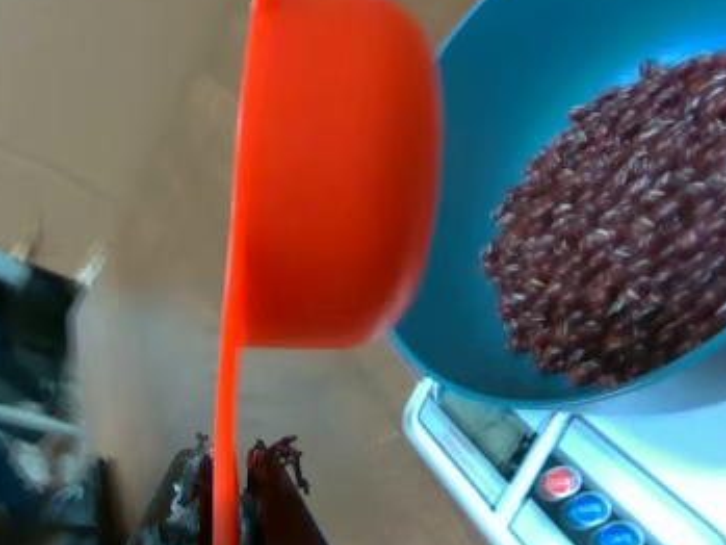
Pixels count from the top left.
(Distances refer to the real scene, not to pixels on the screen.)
distance from the spot at [196, 288] to the spot at [277, 123]	587 mm.
camera-to-spot at [419, 88] distance	90 mm.
farther one between the bowl at [668, 140] and the spot at [308, 194]	The bowl at [668, 140].
the scoop at [327, 161] depth estimate	84 mm.
the spot at [650, 86] z-depth	266 mm.
the spot at [1, 196] depth	926 mm.
viewer distance to the spot at [196, 288]	649 mm.
